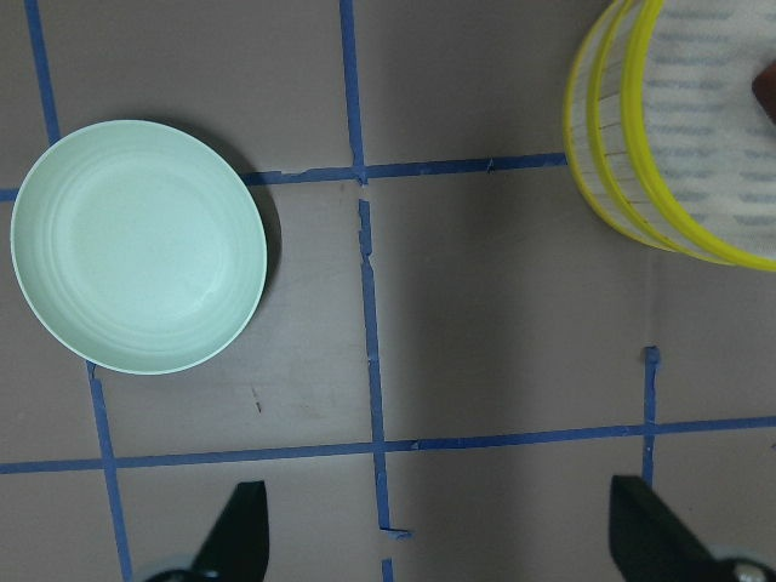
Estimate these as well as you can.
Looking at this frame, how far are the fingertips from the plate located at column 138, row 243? 0.385m
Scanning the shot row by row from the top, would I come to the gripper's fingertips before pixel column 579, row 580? yes
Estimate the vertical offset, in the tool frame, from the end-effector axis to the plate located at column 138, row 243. up 0.064m
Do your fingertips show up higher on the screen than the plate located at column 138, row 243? no
